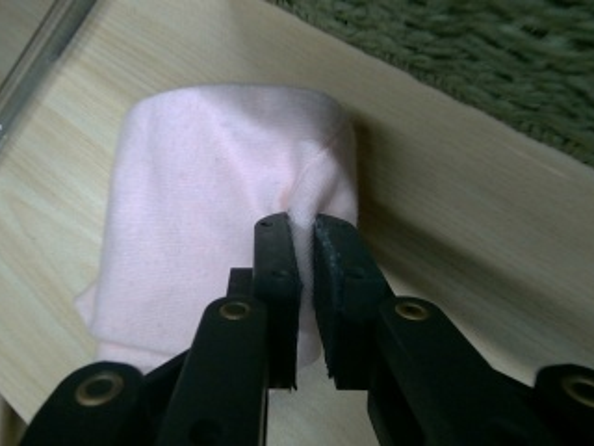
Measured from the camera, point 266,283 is 7.5 centimetres away.
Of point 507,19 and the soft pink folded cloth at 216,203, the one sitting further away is the soft pink folded cloth at 216,203.
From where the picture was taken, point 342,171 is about 10.7 centimetres away.
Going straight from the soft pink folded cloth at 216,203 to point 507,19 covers 8.1 centimetres.
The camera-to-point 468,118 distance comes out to 13.5 centimetres.
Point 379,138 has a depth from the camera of 13.9 centimetres.
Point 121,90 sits 16.1 centimetres from the camera.
